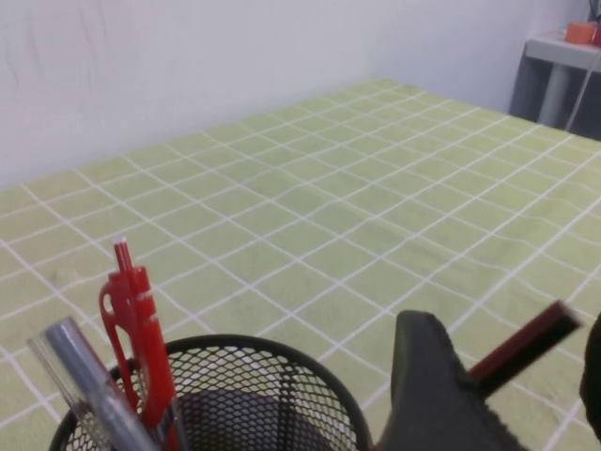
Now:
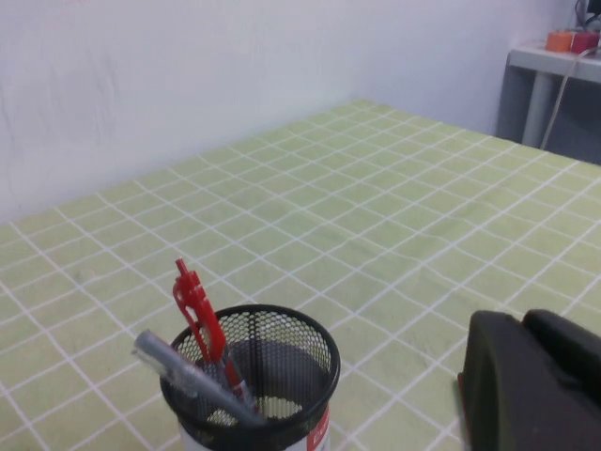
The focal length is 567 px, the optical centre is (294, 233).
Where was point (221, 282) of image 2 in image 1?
[250, 291]
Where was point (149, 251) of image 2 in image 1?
[150, 246]
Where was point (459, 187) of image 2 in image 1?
[524, 180]
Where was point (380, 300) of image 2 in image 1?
[468, 321]
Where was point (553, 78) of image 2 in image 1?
[571, 72]
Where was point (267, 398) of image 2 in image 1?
out of view
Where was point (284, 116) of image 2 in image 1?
[298, 92]
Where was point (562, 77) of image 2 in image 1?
[584, 71]
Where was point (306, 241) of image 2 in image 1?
[353, 241]
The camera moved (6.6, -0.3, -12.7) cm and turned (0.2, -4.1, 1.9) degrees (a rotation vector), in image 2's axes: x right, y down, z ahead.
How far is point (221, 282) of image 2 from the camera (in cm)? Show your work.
In image 1: (250, 291)
Lens distortion: small
Without the rotation = (250, 291) rotated by (-0.2, 4.1, -1.9) degrees = (293, 294)
Parallax in x = 293 - 221 = 72 px
Pixels from centre = 293 - 294 = -1 px
Depth = (focal length * move right - pixels from centre * move ahead) / parallax = (567 * 6.6 - (-1) * (-12.7)) / 72 = (3742.2 - 12.7) / 72 = 3729.5 / 72 = 51.8 cm
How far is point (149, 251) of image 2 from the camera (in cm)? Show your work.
In image 1: (150, 246)
Lens distortion: small
Without the rotation = (150, 246) rotated by (-0.2, 4.1, -1.9) degrees = (193, 252)
Parallax in x = 193 - 149 = 44 px
Pixels from centre = 193 - 294 = -101 px
Depth = (focal length * move right - pixels from centre * move ahead) / parallax = (567 * 6.6 - (-101) * (-12.7)) / 44 = (3742.2 - 1282.7) / 44 = 2459.5 / 44 = 55.9 cm
